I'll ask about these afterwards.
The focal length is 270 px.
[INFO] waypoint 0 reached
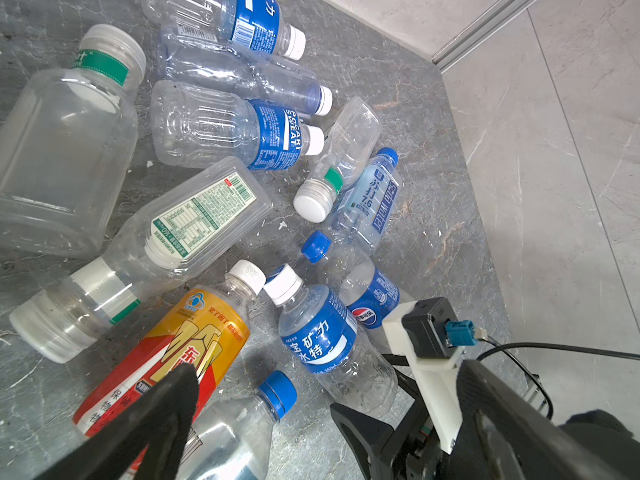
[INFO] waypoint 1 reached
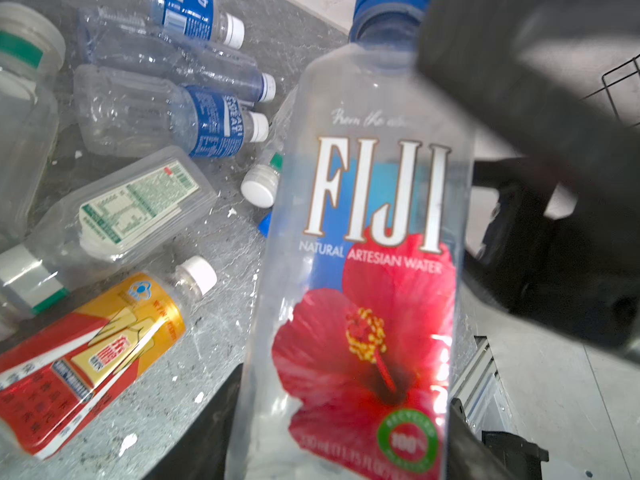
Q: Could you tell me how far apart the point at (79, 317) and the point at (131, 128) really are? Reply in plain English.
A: It comes to 13.1 cm.
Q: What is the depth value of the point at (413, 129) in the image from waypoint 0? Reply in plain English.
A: Roughly 50.3 cm from the viewpoint.
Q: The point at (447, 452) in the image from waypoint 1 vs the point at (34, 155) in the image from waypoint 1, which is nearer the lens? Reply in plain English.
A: Closer: the point at (447, 452) in the image from waypoint 1
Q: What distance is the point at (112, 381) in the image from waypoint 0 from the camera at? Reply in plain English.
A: Around 16.6 cm.
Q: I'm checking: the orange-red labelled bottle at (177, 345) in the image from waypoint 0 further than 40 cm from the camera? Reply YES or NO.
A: NO.
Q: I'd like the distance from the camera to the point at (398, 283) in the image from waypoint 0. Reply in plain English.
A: Somewhere near 39.1 cm.
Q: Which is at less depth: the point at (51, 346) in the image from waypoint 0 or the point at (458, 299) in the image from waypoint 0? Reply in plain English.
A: The point at (51, 346) in the image from waypoint 0 sits closer.
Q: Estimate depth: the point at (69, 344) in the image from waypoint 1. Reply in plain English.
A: The point at (69, 344) in the image from waypoint 1 sits about 16.2 cm away.
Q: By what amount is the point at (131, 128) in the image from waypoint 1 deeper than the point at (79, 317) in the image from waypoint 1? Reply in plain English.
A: My estimate is 3.8 cm.
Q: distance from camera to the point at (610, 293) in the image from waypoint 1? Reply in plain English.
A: 7.7 cm.
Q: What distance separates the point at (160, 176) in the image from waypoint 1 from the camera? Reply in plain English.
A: About 20.9 cm from the camera.
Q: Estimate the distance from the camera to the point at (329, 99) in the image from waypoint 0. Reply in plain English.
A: 32.6 cm or so.
